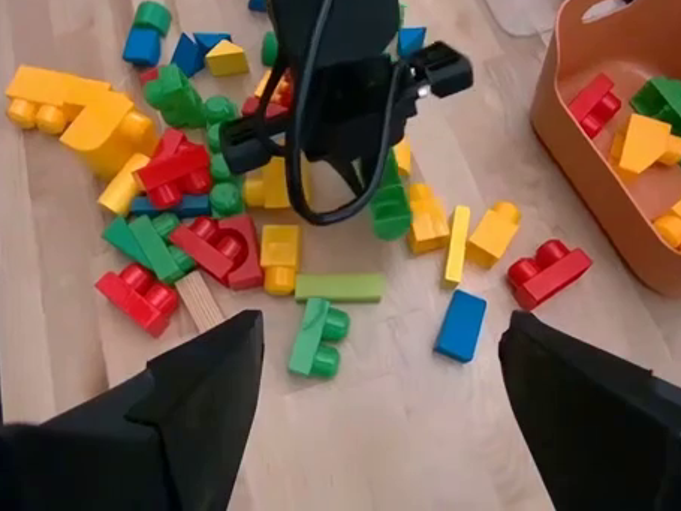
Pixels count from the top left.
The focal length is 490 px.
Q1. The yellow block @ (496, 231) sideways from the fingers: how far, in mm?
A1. 125 millimetres right, approximately.

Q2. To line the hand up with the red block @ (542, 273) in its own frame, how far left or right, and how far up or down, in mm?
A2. You'd move 160 millimetres right and 113 millimetres down.

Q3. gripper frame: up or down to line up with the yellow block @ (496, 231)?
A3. It's down.

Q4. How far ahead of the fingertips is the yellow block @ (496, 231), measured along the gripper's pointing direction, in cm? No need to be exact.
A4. About 31 centimetres.

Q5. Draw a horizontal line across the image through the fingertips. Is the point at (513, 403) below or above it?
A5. The point at (513, 403) appears below the fingertips in the image.

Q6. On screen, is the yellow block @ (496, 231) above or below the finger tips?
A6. The yellow block @ (496, 231) appears above the finger tips in the picture.

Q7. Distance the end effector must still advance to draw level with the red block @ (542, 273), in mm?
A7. About 281 millimetres along the axis.

